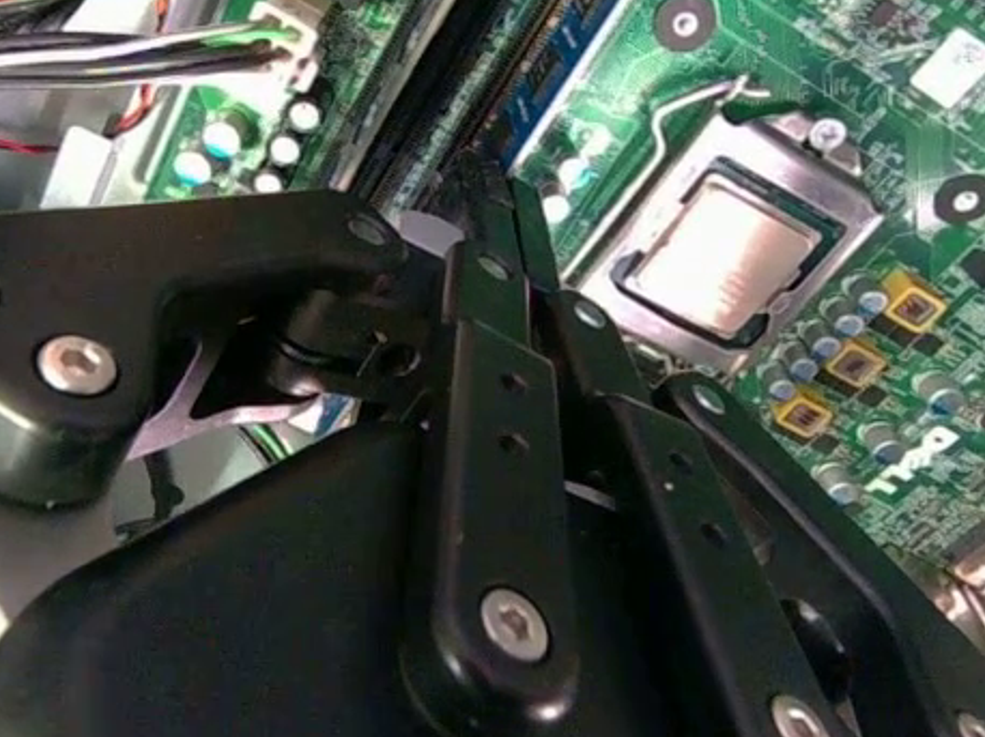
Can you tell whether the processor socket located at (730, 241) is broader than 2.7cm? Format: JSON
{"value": true}
